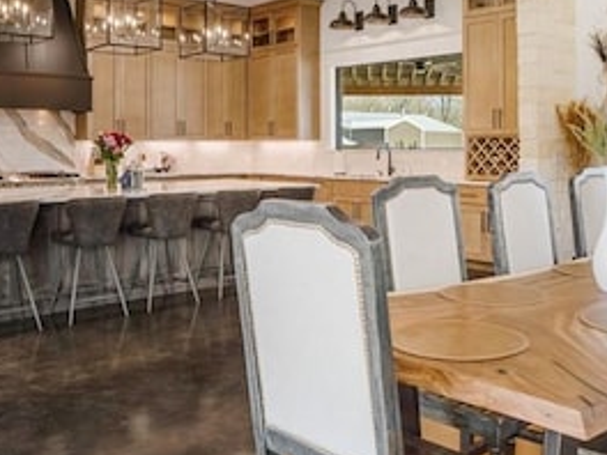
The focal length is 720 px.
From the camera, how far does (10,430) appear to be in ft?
11.1

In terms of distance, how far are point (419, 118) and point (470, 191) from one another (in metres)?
1.35

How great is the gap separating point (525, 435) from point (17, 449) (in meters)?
2.06

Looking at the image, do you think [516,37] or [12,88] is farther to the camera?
[12,88]

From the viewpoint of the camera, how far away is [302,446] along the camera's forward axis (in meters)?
1.63

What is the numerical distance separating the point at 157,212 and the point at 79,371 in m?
1.63

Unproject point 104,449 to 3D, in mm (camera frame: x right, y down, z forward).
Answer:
(-780, 878, 3146)

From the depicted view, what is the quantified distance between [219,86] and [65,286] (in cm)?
443

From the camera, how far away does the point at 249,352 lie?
1.73 meters

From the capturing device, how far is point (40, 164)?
8.50 m

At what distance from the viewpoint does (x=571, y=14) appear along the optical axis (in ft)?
20.5

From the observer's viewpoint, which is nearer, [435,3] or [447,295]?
[447,295]

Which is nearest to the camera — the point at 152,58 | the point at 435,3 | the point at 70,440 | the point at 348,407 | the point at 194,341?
the point at 348,407

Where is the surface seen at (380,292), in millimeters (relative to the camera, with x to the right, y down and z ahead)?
(150, 119, 1358)

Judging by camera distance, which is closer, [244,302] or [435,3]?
[244,302]

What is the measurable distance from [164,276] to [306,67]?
12.4 feet

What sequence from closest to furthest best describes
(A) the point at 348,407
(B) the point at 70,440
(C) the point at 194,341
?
1. (A) the point at 348,407
2. (B) the point at 70,440
3. (C) the point at 194,341

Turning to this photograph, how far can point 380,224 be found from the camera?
101 inches

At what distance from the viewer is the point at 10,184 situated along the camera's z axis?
7.69 meters

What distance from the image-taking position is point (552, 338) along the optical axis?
1.86 m

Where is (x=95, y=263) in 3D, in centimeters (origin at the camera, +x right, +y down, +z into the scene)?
(-155, 24, 578)

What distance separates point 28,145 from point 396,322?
23.9 feet

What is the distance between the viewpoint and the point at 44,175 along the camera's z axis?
8.25 metres
